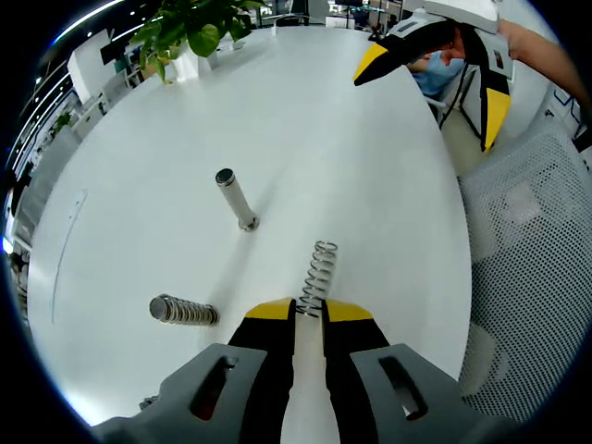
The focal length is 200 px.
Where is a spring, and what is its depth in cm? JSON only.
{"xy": [315, 290], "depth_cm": 12.3}
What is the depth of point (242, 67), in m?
0.360
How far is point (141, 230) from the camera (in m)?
0.147
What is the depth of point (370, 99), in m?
0.250
